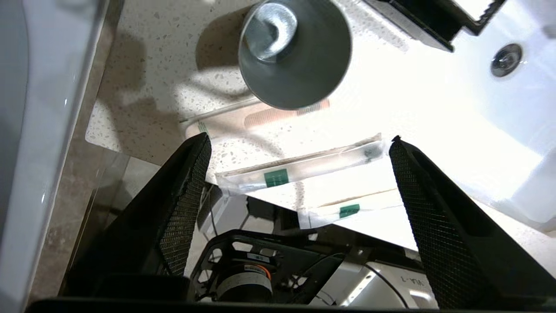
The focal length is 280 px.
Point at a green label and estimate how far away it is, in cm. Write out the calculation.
Location: (277, 178)
Edges: (265, 181), (287, 175)
Size in the image = sqrt((287 - 265)^2 + (181 - 175)^2) = 23 px
True size: about 2.8 cm
Distance = focal length * true size / size in the image = 280 * 2.8 / 23 = 34.1 cm
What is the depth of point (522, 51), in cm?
50.7
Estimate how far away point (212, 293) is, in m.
0.457
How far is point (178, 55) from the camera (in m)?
0.279
